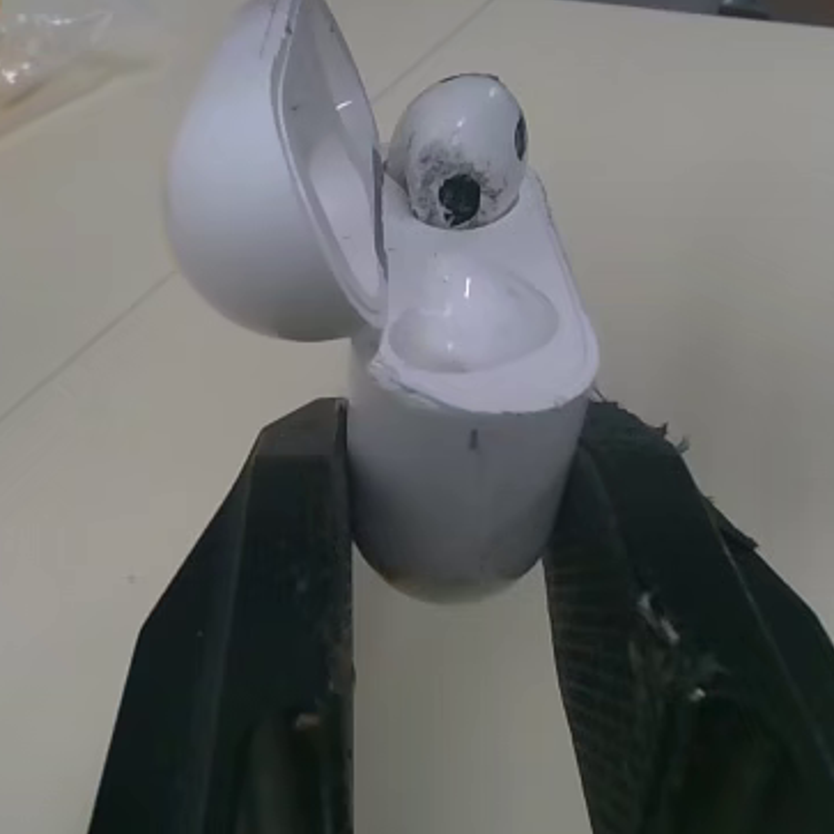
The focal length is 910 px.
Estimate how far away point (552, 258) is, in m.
0.077
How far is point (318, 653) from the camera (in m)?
0.061
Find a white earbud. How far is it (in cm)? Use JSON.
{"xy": [458, 148], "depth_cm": 7.5}
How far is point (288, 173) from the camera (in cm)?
6.3
